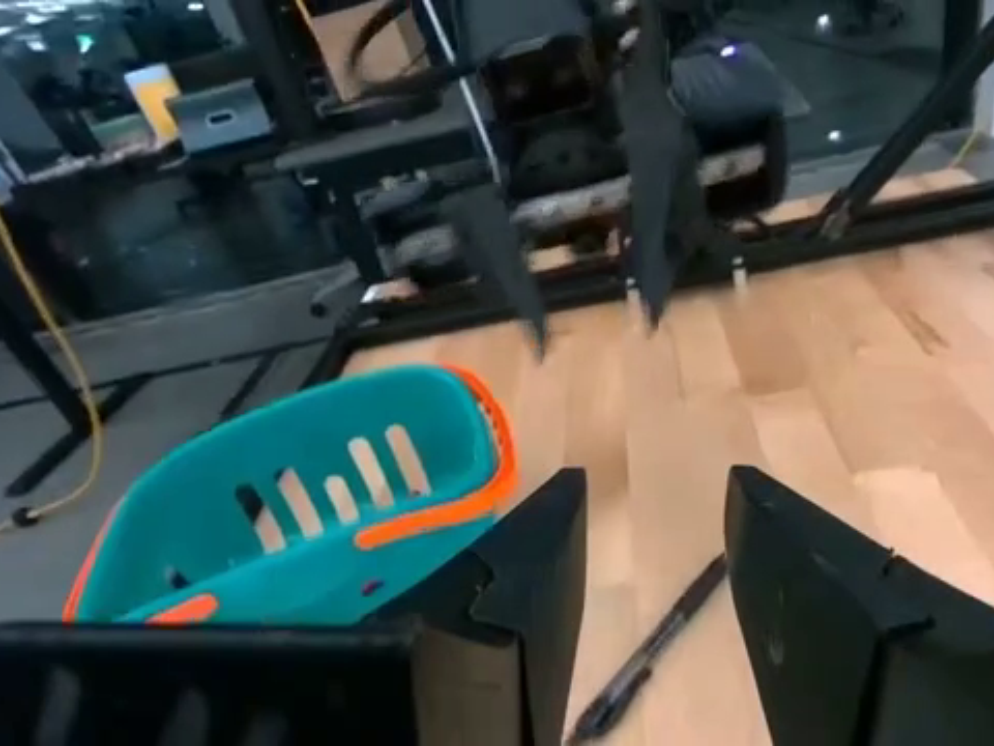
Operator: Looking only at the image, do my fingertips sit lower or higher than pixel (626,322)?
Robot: lower
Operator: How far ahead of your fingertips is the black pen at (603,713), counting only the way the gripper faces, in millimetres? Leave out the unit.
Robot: 152
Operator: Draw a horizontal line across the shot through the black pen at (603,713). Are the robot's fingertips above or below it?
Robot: above
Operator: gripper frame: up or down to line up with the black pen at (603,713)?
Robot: down
